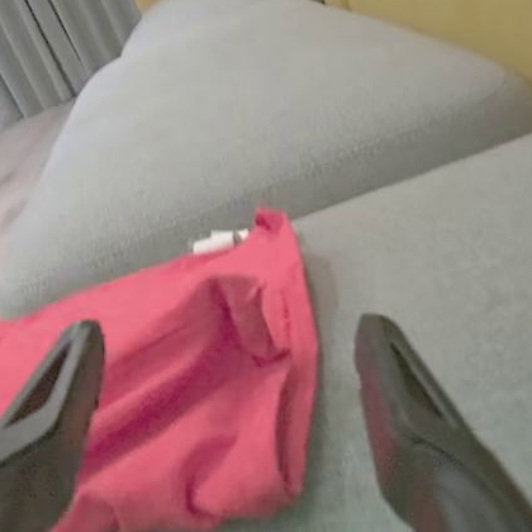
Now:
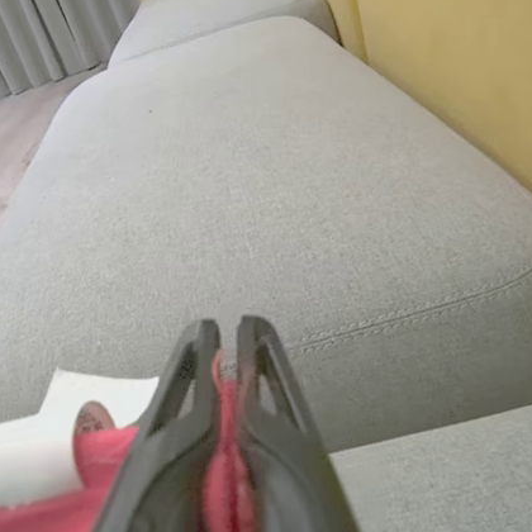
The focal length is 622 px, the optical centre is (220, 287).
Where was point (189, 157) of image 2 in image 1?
[205, 82]
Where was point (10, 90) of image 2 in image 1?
[22, 113]
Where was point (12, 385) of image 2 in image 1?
[82, 231]
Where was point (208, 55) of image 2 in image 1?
[212, 27]
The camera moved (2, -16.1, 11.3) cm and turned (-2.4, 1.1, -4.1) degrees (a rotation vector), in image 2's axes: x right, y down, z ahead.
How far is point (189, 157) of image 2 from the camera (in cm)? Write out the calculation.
In image 1: (205, 82)
Lens distortion: small
With the camera's turn undone = (205, 82) rotated by (2.4, -1.1, 4.1) degrees = (209, 52)
Disparity in y = 52 - 157 = -105 px
Pixels from centre = 52 - 287 = -235 px
Depth = (focal length * move down - pixels from centre * move ahead) / disparity = (622 * (-16.1) - (-235) * 11.3) / (-105) = (-10014.2 - (-2655.5)) / (-105) = -7358.7 / (-105) = 70.1 cm
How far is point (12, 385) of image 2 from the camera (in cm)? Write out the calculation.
In image 1: (82, 231)
Lens distortion: small
With the camera's turn undone = (82, 231) rotated by (2.4, -1.1, 4.1) degrees = (74, 194)
Disparity in y = 194 - 385 = -191 px
Pixels from centre = 194 - 287 = -93 px
Depth = (focal length * move down - pixels from centre * move ahead) / disparity = (622 * (-16.1) - (-93) * 11.3) / (-191) = (-10014.2 - (-1050.9)) / (-191) = -8963.3 / (-191) = 46.9 cm
